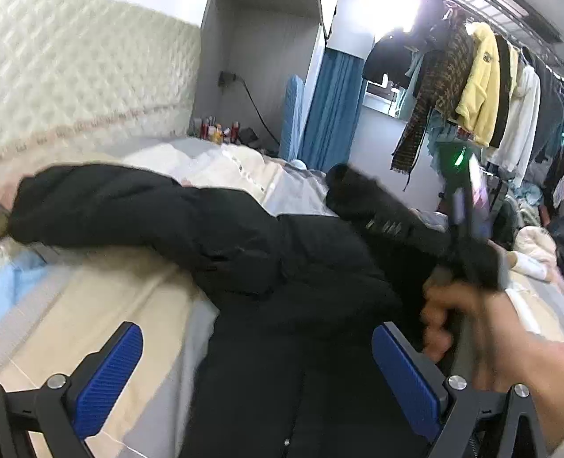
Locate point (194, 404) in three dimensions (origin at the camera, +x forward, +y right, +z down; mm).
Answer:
(185, -71, 147)

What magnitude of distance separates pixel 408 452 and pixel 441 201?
250.6 centimetres

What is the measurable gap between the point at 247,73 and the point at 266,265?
1.28 meters

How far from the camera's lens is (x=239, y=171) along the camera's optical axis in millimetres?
683

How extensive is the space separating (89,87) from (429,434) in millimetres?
739

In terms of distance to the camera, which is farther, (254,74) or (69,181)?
(254,74)

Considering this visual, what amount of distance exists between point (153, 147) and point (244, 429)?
0.60 m

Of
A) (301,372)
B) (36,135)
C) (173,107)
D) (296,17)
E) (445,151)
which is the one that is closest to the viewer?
(445,151)

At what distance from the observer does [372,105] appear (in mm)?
1974

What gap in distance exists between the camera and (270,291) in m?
0.34

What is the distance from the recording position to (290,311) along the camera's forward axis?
1.048 ft

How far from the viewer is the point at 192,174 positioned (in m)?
0.54

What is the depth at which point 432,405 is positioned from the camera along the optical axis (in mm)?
57

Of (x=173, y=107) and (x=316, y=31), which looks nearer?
(x=173, y=107)

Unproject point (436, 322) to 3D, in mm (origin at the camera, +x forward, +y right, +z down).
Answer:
(192, 131, 75)

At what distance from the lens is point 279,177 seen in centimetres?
80.6

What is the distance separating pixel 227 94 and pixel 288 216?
3.668 feet

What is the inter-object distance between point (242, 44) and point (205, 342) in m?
1.45

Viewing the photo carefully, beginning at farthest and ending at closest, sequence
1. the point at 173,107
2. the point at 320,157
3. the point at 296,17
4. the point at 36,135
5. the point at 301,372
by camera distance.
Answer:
the point at 320,157 → the point at 296,17 → the point at 173,107 → the point at 36,135 → the point at 301,372

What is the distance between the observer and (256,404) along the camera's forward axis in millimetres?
199

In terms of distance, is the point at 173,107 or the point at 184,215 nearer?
the point at 184,215

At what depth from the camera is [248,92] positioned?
4.267ft

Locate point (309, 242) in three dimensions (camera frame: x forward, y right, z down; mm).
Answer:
(458, 47, 23)
